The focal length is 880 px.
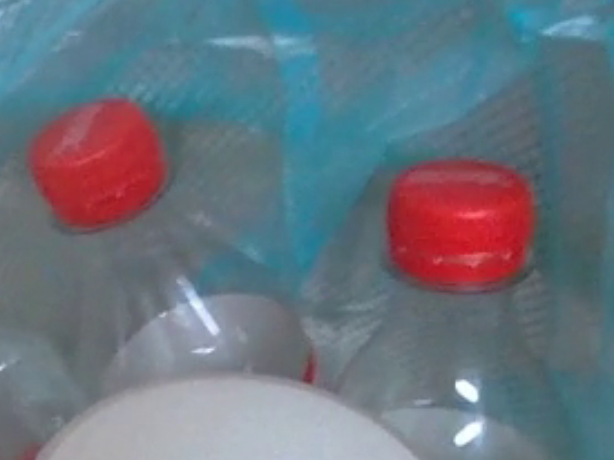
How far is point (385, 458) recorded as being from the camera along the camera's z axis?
7.4cm

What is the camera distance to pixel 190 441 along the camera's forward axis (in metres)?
0.073

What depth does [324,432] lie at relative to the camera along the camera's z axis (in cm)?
7.6

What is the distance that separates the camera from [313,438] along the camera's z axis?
0.246ft

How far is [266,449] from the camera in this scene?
0.073m
